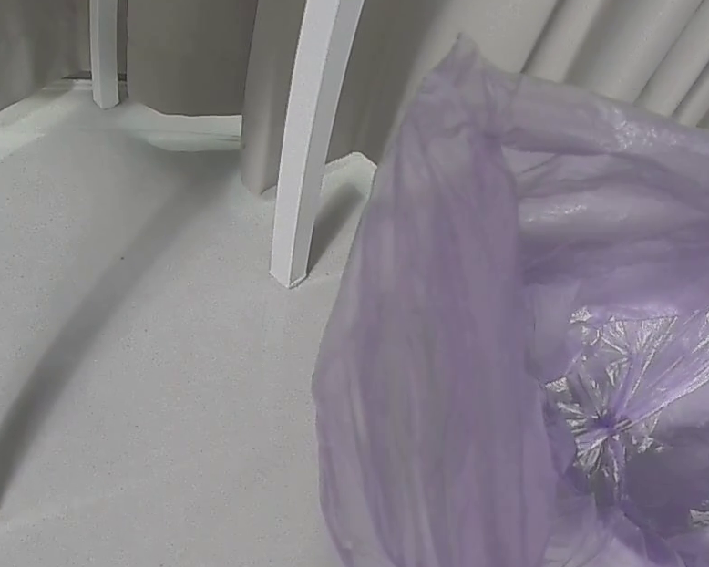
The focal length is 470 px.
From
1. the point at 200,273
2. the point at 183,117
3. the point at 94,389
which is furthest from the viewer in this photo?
the point at 183,117

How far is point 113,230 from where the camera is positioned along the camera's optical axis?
1.571ft

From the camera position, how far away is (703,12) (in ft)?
1.164

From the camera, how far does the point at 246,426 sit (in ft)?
1.204

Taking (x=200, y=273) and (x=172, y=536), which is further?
(x=200, y=273)

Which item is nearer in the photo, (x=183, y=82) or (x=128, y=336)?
(x=128, y=336)

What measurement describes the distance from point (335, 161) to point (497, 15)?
259 mm

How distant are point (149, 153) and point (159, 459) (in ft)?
1.192

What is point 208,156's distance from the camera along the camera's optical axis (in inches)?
22.32

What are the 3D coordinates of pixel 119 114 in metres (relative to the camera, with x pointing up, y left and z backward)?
(0.215, 0.307, -0.595)

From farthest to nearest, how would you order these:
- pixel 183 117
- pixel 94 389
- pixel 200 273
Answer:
pixel 183 117 → pixel 200 273 → pixel 94 389

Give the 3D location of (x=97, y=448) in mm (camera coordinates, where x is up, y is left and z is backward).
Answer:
(-116, 202, -342)

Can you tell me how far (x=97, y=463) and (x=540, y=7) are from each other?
52.6 centimetres

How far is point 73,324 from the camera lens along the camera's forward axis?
40.7cm

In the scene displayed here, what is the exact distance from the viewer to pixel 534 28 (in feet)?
1.310

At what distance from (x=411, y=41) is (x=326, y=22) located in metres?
0.214

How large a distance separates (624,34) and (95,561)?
0.642 m

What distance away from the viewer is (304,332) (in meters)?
0.432

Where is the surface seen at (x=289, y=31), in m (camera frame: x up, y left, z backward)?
(0.215, 0.065, -0.397)

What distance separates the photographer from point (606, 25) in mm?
408

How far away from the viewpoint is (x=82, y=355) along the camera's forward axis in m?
0.389

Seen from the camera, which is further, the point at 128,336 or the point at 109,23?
the point at 109,23

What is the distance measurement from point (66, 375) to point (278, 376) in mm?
178
